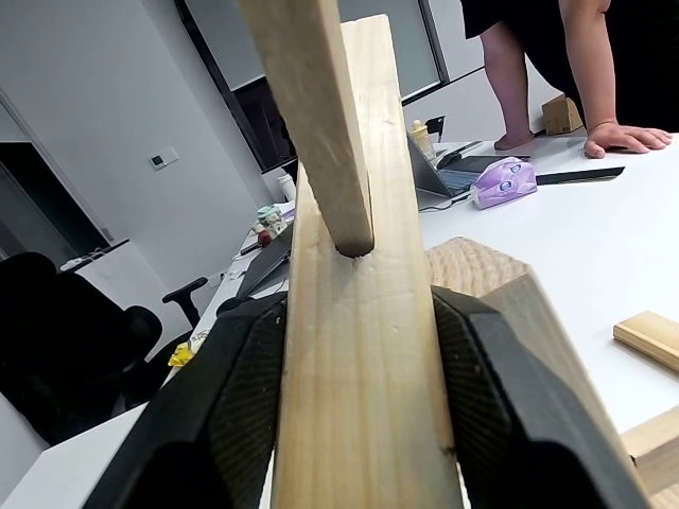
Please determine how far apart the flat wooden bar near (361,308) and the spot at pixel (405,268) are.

roughly 1.6 centimetres

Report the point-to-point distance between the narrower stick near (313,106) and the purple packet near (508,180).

roughly 73.7 centimetres

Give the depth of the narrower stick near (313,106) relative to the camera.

roughly 5.5 centimetres

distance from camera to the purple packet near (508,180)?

roughly 68.5 centimetres

